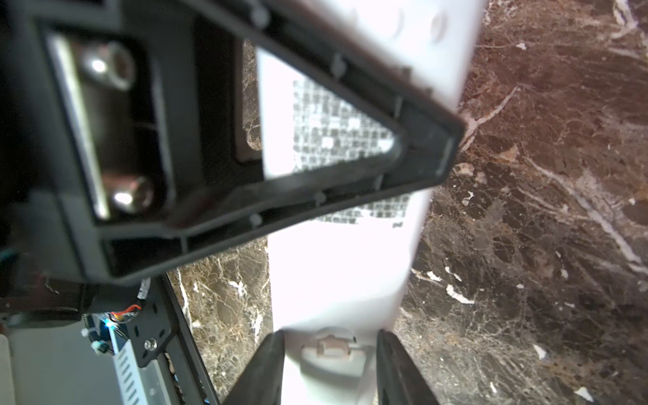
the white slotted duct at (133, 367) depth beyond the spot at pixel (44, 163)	29 cm
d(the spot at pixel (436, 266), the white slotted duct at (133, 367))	40 cm
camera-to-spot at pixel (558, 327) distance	17 cm
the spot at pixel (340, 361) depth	9 cm
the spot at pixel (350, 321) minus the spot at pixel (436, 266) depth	-13 cm
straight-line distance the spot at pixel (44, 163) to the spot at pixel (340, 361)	10 cm
